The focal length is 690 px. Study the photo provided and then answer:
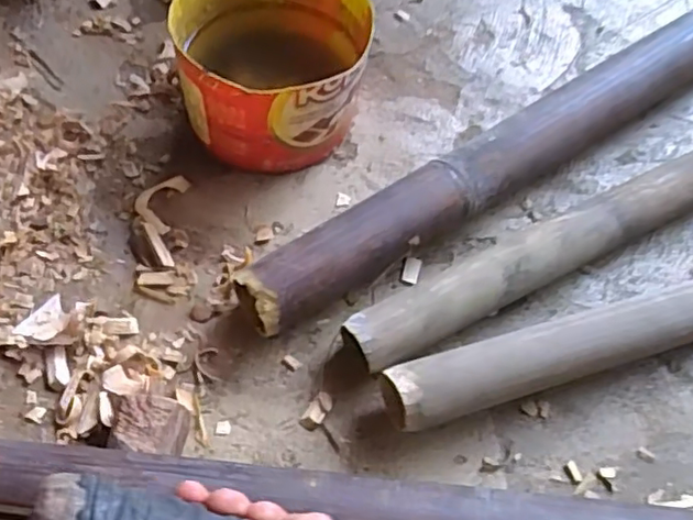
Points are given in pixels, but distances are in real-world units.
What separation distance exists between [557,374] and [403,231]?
14.1cm

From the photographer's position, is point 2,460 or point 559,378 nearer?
point 2,460

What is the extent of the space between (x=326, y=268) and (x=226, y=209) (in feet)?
0.40

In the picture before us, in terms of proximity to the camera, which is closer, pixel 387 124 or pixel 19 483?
pixel 19 483

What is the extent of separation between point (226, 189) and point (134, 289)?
0.11m

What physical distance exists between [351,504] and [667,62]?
44.3 cm

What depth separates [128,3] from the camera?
2.134 feet

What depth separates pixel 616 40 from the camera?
667 mm

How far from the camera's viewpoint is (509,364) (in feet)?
1.50

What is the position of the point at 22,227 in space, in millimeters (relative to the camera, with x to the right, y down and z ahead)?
(-257, -27, 519)

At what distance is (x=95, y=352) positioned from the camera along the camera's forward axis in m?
0.47

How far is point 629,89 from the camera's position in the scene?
576 mm

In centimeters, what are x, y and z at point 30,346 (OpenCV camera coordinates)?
(-22.6, 6.2, 46.5)

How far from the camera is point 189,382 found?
476 millimetres

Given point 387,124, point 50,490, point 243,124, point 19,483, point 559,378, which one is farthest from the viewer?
point 387,124

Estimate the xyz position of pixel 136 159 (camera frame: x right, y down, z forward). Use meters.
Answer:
(-0.177, -0.084, 0.565)

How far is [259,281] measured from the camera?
18.30 inches

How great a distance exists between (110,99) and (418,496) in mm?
428

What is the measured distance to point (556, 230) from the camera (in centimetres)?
51.9

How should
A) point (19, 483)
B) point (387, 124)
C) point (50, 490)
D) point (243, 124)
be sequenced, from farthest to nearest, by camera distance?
1. point (387, 124)
2. point (243, 124)
3. point (19, 483)
4. point (50, 490)

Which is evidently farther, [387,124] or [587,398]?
[387,124]

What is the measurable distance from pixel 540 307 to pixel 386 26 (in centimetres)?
30.2

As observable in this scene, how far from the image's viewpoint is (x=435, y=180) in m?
0.52
